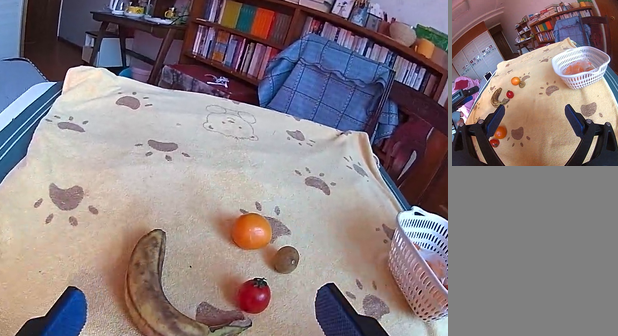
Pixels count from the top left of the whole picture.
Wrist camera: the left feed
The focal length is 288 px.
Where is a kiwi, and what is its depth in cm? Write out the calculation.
Position in the image: (286, 258)
Endpoints: (281, 273), (290, 245)
Apparent span = √((290 − 281)² + (273 − 245)²) = 29 px
Actual span ≈ 3.0 cm
Distance = focal length × actual span / apparent span = 288 × 3.0 / 29 = 29.8 cm
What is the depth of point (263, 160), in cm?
43.1
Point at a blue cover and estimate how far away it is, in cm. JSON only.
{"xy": [329, 85], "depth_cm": 109.3}
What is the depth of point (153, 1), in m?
2.032
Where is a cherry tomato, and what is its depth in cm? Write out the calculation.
Position in the image: (253, 295)
Endpoints: (236, 296), (271, 296)
Apparent span = 271 − 236 = 35 px
Actual span ≈ 3.0 cm
Distance = focal length × actual span / apparent span = 288 × 3.0 / 35 = 24.7 cm
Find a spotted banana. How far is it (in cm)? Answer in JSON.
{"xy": [157, 295], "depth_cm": 20.5}
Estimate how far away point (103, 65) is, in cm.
265.1
